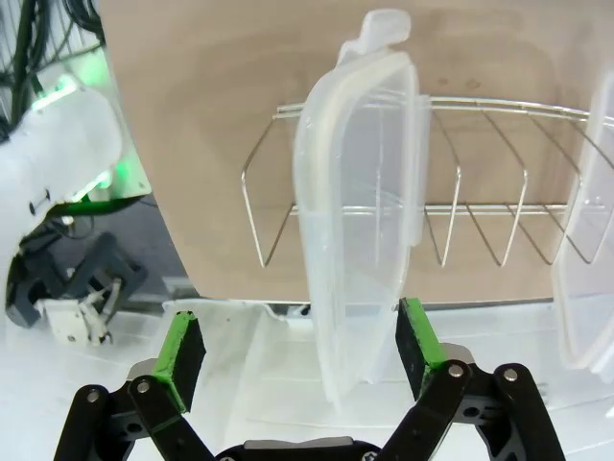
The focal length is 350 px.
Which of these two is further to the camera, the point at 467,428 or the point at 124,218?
the point at 124,218

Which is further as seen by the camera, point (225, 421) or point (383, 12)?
point (225, 421)

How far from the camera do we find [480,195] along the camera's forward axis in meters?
0.264

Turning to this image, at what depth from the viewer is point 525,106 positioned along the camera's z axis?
21.2cm

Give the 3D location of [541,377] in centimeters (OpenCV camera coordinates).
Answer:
(94.1, 56.0, 109.6)

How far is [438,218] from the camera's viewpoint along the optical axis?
28.5 centimetres

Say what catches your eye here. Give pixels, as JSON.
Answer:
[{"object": "wire rack", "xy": [480, 207]}, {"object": "clear lid", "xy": [361, 222]}]

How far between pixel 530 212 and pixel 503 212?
2.6 centimetres

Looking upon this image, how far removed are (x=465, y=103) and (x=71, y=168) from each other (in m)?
0.427

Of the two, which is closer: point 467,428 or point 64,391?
point 467,428

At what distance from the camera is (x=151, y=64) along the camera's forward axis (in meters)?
0.239

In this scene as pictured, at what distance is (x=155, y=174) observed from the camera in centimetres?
30.2

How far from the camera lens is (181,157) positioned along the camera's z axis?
28.8 cm

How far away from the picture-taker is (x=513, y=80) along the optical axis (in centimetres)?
20.4

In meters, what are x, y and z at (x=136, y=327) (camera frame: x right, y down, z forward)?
(-0.954, 0.504, 1.757)

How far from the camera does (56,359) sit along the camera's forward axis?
1.548 metres

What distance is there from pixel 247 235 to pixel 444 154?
0.626 ft

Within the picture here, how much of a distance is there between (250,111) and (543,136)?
0.762 ft
